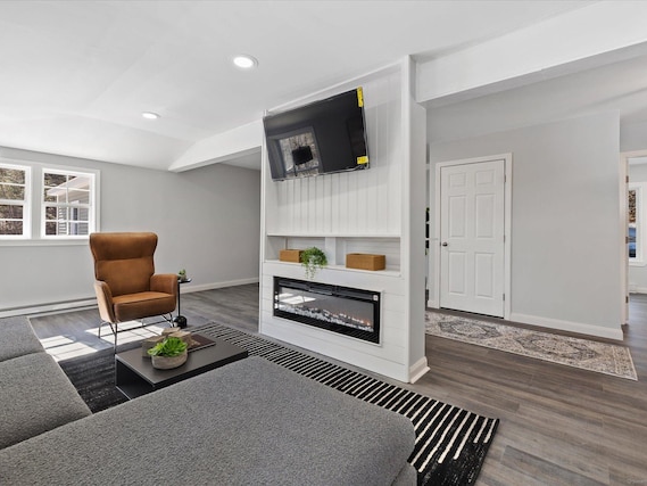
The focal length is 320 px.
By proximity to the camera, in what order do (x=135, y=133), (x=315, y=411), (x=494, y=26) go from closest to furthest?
(x=315, y=411), (x=494, y=26), (x=135, y=133)

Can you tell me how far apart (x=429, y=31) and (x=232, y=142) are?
2.82 meters

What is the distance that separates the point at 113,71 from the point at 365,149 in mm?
2183

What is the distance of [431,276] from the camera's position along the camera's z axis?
473cm

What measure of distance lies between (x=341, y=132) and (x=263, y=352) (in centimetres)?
209

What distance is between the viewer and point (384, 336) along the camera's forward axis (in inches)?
102

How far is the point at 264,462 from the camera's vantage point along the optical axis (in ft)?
2.85

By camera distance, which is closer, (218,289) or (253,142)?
(253,142)

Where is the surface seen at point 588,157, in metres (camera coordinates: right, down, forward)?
(2.92, -0.94, 3.58)

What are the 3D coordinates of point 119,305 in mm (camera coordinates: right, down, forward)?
(-1919, 590, 3049)

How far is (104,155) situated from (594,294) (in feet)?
21.4

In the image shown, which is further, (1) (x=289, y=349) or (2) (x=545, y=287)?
(2) (x=545, y=287)

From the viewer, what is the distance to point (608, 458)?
1602 mm

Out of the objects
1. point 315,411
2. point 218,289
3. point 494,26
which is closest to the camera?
point 315,411

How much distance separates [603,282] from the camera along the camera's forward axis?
11.5 ft

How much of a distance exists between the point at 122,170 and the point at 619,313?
6814 millimetres

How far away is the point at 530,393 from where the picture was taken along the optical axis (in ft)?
7.39

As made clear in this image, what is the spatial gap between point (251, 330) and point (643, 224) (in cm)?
724

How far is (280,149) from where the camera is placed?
3273 mm

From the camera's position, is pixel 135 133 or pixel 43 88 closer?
pixel 43 88

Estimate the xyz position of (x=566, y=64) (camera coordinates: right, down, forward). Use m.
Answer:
(1.48, -1.08, 1.97)

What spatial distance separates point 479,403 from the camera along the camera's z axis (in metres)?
2.12

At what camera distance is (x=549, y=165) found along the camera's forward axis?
150 inches
